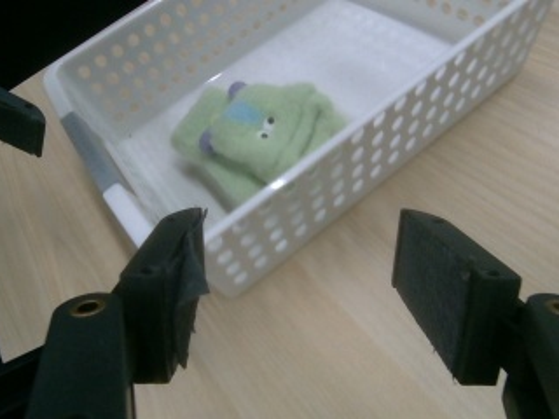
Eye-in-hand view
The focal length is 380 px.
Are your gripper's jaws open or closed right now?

Open, holding nothing

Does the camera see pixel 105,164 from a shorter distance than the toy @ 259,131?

yes

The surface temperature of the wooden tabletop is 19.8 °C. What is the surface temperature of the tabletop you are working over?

The tabletop's surface temperature is 19.8 °C.

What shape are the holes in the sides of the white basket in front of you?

The holes are rounded.

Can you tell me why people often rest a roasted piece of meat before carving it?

Resting helps the meat keep more of its juices when it is cut.

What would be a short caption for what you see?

Fuzzy green item in a white basket

